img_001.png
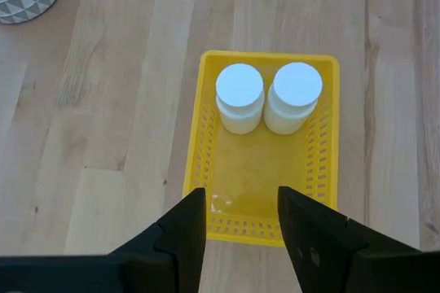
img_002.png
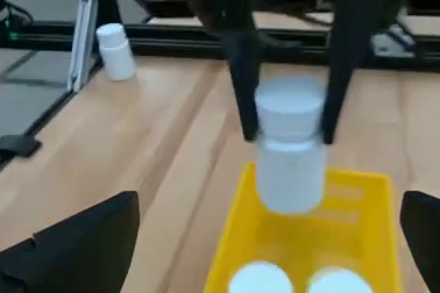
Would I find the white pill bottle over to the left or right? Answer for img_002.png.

right

